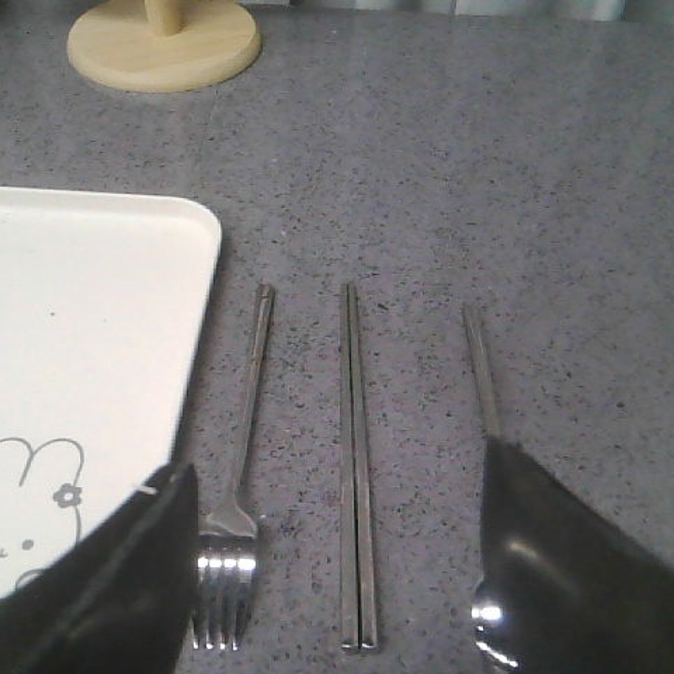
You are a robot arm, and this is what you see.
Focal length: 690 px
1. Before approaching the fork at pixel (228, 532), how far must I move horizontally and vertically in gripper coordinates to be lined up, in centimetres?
4.6 centimetres left; 11.0 centimetres down.
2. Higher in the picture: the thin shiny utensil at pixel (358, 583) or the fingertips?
The fingertips.
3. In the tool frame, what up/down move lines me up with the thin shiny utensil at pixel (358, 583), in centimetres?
12.0 centimetres down.
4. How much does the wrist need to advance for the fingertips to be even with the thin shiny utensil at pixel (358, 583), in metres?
Roughly 0.120 metres.
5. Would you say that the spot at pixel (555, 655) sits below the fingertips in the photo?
Yes.
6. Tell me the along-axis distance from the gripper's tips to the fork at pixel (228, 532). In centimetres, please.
About 13.7 centimetres.
